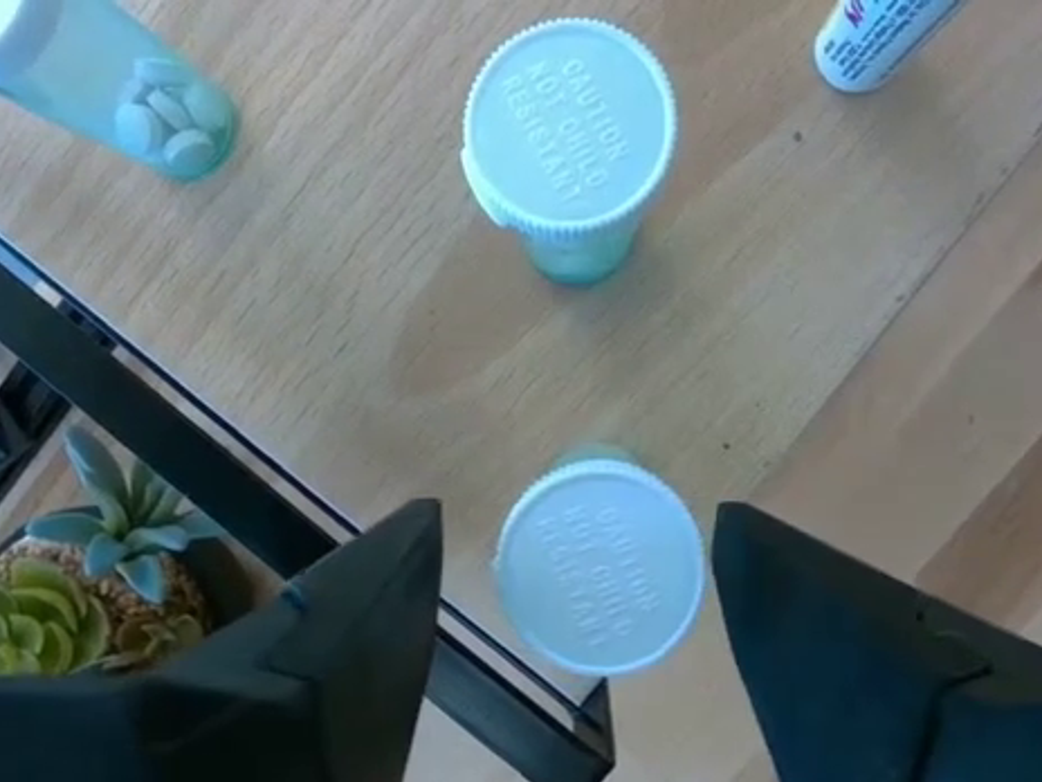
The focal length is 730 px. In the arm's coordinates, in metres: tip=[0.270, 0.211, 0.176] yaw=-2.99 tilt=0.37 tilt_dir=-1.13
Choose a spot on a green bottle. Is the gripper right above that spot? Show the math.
Green bottle: at (600, 569)
Spot straight below the gripper: (592, 537)
Offset right in the picture ≈ 0.001 m
Offset up in the picture ≈ -0.001 m
Picture right, in the arm's axes = (cos(yaw), sin(yaw)) = (cos(-2.99), sin(-2.99)) = (-0.989, -0.151)
Picture up, in the arm's axes = (-sin(yaw), cos(yaw)) = (0.151, -0.989)
Move = offset right × picture right + offset up × picture up = 0.001 × (-0.989, -0.151) + (-0.001) × (0.151, -0.989) = (-0.001, 0.001) m
Goal = tip + move = (0.270, 0.211) + (-0.001, 0.001) = (0.269, 0.212) m
Length of the move = √((-0.001)² + 0.001²) = 0.001 m
Lined up (within 0.02 m)? 0.001 < 0.02, so yes
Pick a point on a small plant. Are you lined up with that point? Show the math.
Small plant: at (52, 594)
Spot straight below the gripper: (592, 537)
Offset right in the picture ≈ -0.181 m
Offset up in the picture ≈ -0.042 m
Picture right, in the arm's axes = (cos(yaw), sin(yaw)) = (cos(-2.99), sin(-2.99)) = (-0.989, -0.151)
Picture up, in the arm's axes = (-sin(yaw), cos(yaw)) = (0.151, -0.989)
Move = offset right × picture right + offset up × picture up = -0.181 × (-0.989, -0.151) + (-0.042) × (0.151, -0.989) = (0.173, 0.069) m
Goal = tip + move = (0.270, 0.211) + (0.173, 0.069) = (0.443, 0.280) m
Length of the move = √(0.173² + 0.069²) = 0.186 m
Lined up (within 0.02 m)? 0.186 ≥ 0.02, so no
